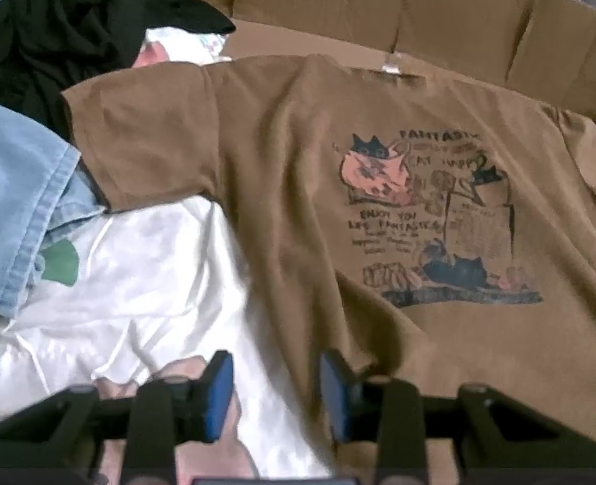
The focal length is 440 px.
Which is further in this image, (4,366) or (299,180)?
(299,180)

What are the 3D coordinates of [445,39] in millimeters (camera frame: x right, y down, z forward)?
(253, -347, 659)

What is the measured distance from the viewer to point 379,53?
0.700m

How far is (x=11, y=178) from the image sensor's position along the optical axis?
0.336 meters

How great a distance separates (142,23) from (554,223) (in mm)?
555

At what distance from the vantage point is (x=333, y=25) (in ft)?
2.287

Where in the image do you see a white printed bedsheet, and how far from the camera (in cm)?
[140,290], 34.1 cm

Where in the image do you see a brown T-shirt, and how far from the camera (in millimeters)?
[338, 208], 426 millimeters

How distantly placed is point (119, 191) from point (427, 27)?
1.856 feet

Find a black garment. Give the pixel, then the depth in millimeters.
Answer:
(69, 27), 391 millimeters

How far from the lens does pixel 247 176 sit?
0.424m

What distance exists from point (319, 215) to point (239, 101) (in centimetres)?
18.5

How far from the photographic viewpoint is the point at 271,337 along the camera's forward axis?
33.2 cm

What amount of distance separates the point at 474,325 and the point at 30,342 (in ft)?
1.236

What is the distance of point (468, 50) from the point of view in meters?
0.659

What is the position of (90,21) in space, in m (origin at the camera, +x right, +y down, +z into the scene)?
(-0.233, -0.254, 0.411)

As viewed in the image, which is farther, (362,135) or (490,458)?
(362,135)

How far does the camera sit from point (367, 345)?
13.40 inches

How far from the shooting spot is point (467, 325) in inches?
14.20

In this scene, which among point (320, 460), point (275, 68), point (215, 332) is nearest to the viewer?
point (320, 460)
